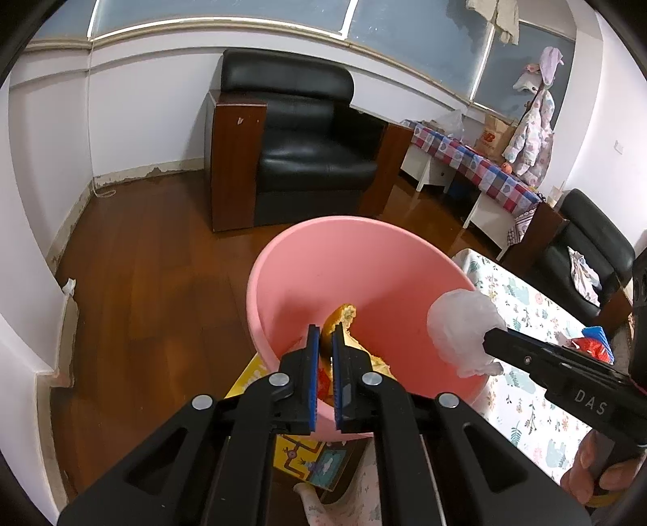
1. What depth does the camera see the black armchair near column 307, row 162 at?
Somewhere near 36.5 inches.
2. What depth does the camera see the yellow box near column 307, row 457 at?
Somewhere near 10.7 inches.
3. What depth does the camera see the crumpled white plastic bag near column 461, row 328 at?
Somewhere near 5.4 inches.
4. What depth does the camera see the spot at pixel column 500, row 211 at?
Somewhere near 51.8 inches.
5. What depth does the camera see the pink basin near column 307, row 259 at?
Somewhere near 10.5 inches.
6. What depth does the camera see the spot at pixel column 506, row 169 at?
Somewhere near 49.0 inches.
